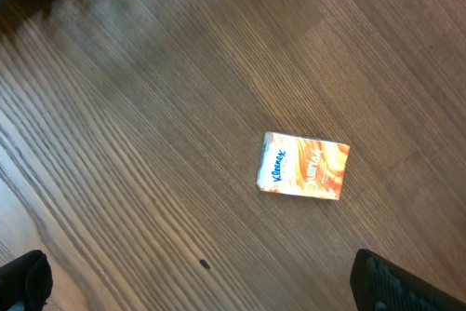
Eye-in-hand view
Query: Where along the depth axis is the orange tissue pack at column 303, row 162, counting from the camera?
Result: About 26.3 centimetres from the camera.
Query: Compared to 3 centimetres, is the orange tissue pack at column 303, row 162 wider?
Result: Yes.
